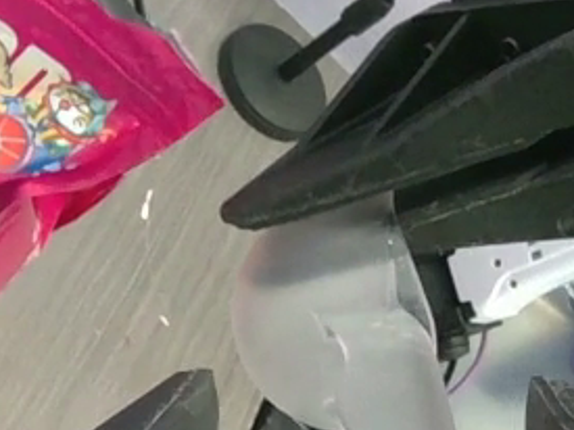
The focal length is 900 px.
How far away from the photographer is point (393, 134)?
208mm

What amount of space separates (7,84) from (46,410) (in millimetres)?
296

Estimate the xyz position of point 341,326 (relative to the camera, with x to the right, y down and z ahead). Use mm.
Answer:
(12, 25, 199)

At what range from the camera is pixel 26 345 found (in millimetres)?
590

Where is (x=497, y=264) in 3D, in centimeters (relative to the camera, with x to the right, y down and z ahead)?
(12.6, 2.9, 52.4)

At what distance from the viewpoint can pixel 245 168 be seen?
0.770m

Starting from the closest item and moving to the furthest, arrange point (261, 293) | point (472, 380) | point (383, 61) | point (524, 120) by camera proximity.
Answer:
point (524, 120), point (261, 293), point (383, 61), point (472, 380)

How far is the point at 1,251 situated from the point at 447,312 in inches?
9.86

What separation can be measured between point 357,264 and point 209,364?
0.483m

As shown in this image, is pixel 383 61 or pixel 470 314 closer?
pixel 383 61

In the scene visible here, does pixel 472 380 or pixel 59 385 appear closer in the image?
pixel 59 385

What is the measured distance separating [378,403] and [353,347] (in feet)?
0.048

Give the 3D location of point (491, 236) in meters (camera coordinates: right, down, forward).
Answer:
(0.049, 0.005, 0.209)

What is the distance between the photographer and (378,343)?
19.4 cm

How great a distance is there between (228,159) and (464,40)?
0.546 meters

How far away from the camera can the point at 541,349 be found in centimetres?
91.8

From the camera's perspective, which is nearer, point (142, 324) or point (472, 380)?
point (142, 324)

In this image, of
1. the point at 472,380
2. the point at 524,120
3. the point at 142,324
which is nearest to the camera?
the point at 524,120

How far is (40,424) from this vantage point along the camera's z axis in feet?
1.886

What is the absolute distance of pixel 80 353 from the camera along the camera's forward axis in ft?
2.003

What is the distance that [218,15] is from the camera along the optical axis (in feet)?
2.686

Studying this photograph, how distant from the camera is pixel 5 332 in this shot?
585mm

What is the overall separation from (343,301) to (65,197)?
0.250 m
